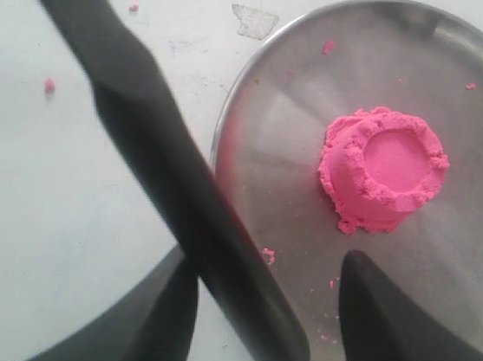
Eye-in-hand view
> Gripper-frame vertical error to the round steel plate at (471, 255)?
Down 6.3 cm.
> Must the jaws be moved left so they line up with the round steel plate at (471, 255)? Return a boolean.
False
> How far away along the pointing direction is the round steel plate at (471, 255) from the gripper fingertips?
13.5 cm.
